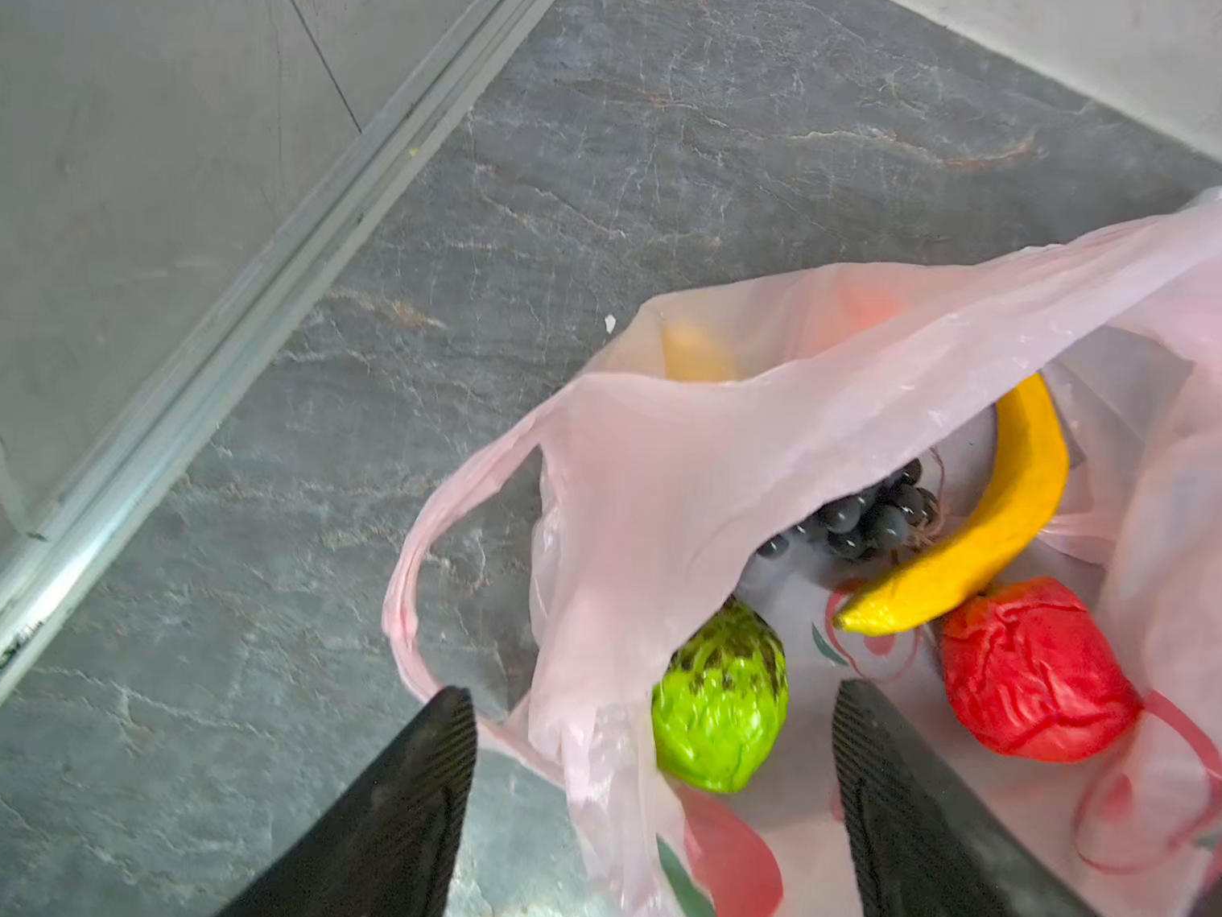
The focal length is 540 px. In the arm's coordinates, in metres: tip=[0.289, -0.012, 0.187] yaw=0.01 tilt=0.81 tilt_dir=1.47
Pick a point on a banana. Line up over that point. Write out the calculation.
Banana: pixel (927, 587)
Spot straight below the gripper: (622, 676)
Gap right in the image ~ 0.142 m
Gap up in the image ~ 0.028 m
Image right, in the arm's axes = (cos(yaw), sin(yaw)) = (cos(0.01), sin(0.01)) = (1.000, 0.010)
Image up, in the arm's axes = (-sin(yaw), cos(yaw)) = (-0.010, 1.000)
Move = gap right * image right + gap up * image up = 0.142 * (1.000, 0.010) + 0.028 * (-0.010, 1.000) = (0.142, 0.029) m
New position = tip + move = (0.289, -0.012) + (0.142, 0.029) = (0.431, 0.017) m
Length of the move = sqrt(0.142**2 + 0.029**2) = 0.145 m
Lined up to begin with (within 0.02 m)? 0.145 >= 0.02, so no
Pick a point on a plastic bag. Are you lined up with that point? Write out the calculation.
Plastic bag: pixel (1207, 332)
Spot straight below the gripper: (622, 676)
Gap right in the image ~ 0.243 m
Gap up in the image ~ 0.121 m
Image right, in the arm's axes = (cos(yaw), sin(yaw)) = (cos(0.01), sin(0.01)) = (1.000, 0.010)
Image up, in the arm's axes = (-sin(yaw), cos(yaw)) = (-0.010, 1.000)
Move = gap right * image right + gap up * image up = 0.243 * (1.000, 0.010) + 0.121 * (-0.010, 1.000) = (0.242, 0.123) m
New position = tip + move = (0.289, -0.012) + (0.242, 0.123) = (0.531, 0.111) m
Length of the move = sqrt(0.242**2 + 0.123**2) = 0.271 m
Lined up (within 0.02 m)? 0.271 >= 0.02, so no
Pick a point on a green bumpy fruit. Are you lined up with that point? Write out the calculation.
Green bumpy fruit: pixel (724, 694)
Spot straight below the gripper: (622, 676)
Gap right in the image ~ 0.039 m
Gap up in the image ~ -0.008 m
Image right, in the arm's axes = (cos(yaw), sin(yaw)) = (cos(0.01), sin(0.01)) = (1.000, 0.010)
Image up, in the arm's axes = (-sin(yaw), cos(yaw)) = (-0.010, 1.000)
Move = gap right * image right + gap up * image up = 0.039 * (1.000, 0.010) + (-0.008) * (-0.010, 1.000) = (0.039, -0.008) m
New position = tip + move = (0.289, -0.012) + (0.039, -0.008) = (0.328, -0.020) m
Length of the move = sqrt(0.039**2 + (-0.008)**2) = 0.040 m
Lined up (within 0.02 m)? 0.040 >= 0.02, so no
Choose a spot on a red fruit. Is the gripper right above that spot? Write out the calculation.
Red fruit: pixel (1040, 694)
Spot straight below the gripper: (622, 676)
Gap right in the image ~ 0.173 m
Gap up in the image ~ -0.013 m
Image right, in the arm's axes = (cos(yaw), sin(yaw)) = (cos(0.01), sin(0.01)) = (1.000, 0.010)
Image up, in the arm's axes = (-sin(yaw), cos(yaw)) = (-0.010, 1.000)
Move = gap right * image right + gap up * image up = 0.173 * (1.000, 0.010) + (-0.013) * (-0.010, 1.000) = (0.173, -0.011) m
New position = tip + move = (0.289, -0.012) + (0.173, -0.011) = (0.462, -0.023) m
Length of the move = sqrt(0.173**2 + (-0.011)**2) = 0.173 m
Lined up (within 0.02 m)? 0.173 >= 0.02, so no
